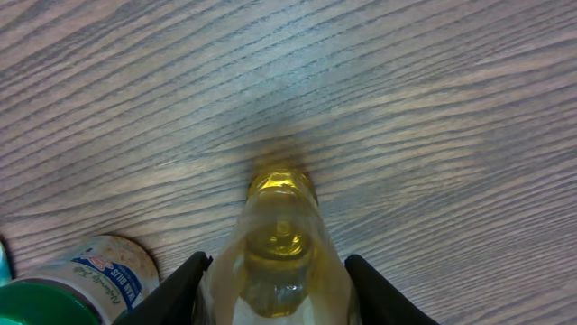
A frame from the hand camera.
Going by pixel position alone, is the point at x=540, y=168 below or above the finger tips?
above
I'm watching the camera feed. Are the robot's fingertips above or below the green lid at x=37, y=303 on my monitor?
above
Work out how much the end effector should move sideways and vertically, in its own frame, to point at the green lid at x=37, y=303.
105 mm left, then 35 mm down
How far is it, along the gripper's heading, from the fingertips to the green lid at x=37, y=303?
around 14 mm
